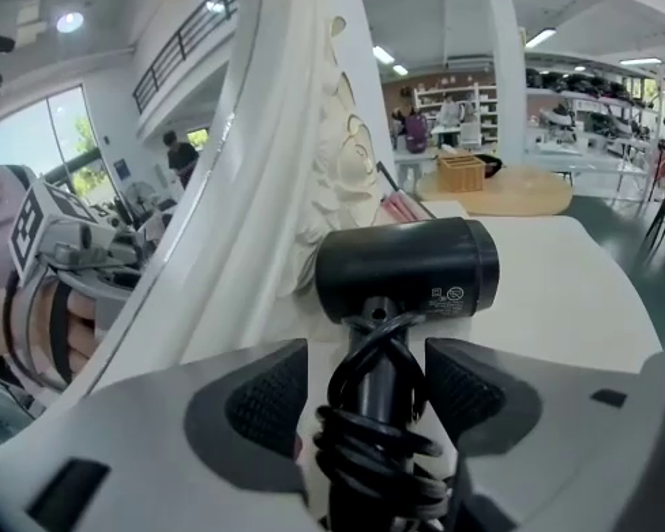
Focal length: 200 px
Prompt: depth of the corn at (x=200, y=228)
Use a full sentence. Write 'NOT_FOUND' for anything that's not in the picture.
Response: NOT_FOUND

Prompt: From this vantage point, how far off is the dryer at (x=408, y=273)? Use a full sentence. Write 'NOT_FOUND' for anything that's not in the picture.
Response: The range from the camera to the dryer at (x=408, y=273) is 5.0 in.

